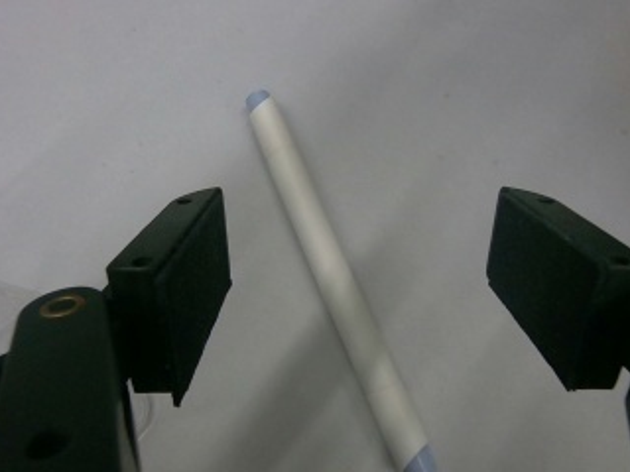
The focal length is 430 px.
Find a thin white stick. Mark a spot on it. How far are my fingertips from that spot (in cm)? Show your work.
Where the fingertips would meet: pixel (369, 243), depth ≈ 11.2 cm
Thin white stick: pixel (327, 266), depth ≈ 14.8 cm
Forward = object depth − fingertip depth = 14.8 − 11.2 = 3.6 cm
Right of the fingertips ≈ -1.1 cm
Down from the fingertips ≈ 0.8 cm
Straight-line distance = √(forward² + right² + down²) = √(3.6² + (-1.1)² + 0.8²) = 3.8 cm
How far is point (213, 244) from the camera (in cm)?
9.5
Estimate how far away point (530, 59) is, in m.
0.190
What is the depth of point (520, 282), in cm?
9.5
